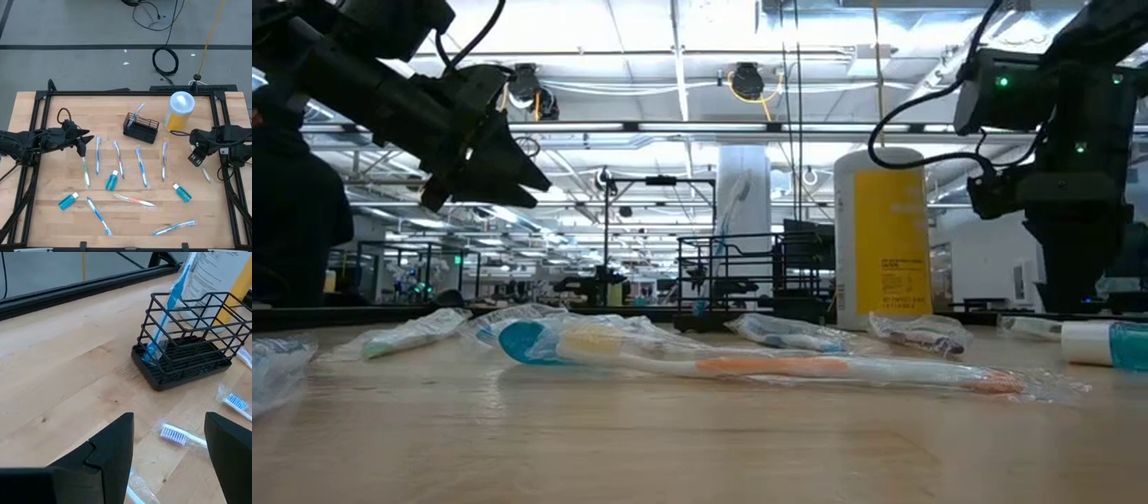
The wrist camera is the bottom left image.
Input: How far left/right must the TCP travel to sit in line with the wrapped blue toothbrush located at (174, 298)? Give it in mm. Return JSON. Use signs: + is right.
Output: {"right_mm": 21}
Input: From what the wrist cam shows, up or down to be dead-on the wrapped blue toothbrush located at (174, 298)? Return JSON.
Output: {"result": "up"}
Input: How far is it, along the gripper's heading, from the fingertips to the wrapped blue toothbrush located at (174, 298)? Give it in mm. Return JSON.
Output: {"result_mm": 198}
